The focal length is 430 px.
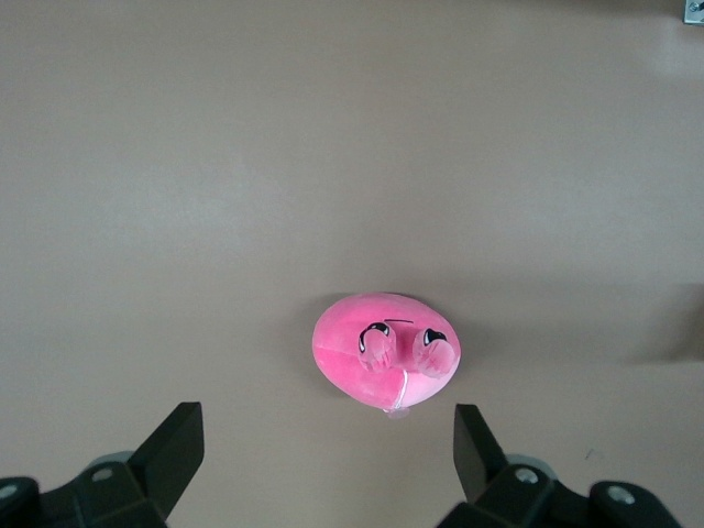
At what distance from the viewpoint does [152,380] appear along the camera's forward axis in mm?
633

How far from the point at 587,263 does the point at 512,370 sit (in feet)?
0.642

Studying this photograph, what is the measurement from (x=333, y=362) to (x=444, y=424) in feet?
0.769

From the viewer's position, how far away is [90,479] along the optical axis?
10.3 centimetres

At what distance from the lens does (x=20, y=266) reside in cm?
61.4

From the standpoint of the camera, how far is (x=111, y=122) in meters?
0.601

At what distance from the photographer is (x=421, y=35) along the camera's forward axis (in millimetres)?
602

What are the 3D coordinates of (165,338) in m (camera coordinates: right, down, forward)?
(-0.281, 0.103, 0.628)

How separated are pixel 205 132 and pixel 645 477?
0.849 m

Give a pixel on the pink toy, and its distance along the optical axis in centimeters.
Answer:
[386,349], 44.4 centimeters

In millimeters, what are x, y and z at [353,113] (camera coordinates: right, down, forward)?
(-3, -221, 608)

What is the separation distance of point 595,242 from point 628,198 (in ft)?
0.264

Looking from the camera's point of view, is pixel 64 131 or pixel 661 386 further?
pixel 661 386

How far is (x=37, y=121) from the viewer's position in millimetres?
598

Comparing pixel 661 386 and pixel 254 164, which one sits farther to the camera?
pixel 661 386

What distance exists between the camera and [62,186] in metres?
0.607

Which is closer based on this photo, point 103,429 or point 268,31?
point 268,31

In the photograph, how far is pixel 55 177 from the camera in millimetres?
605
